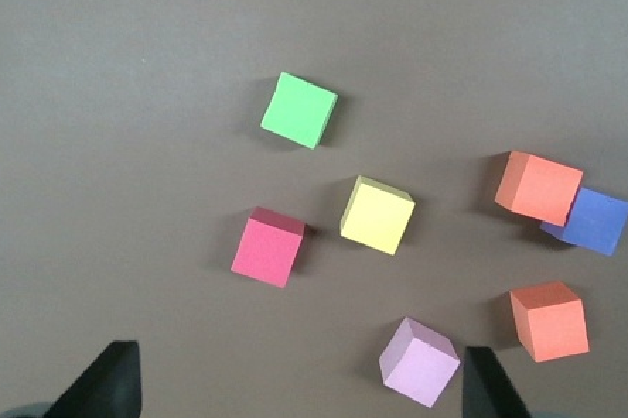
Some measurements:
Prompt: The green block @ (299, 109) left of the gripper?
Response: Yep.

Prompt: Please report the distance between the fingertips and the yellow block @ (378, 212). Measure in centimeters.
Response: ~40.4 cm.

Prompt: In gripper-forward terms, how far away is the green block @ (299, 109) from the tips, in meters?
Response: ~0.400 m.

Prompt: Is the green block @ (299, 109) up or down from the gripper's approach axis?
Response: Up.

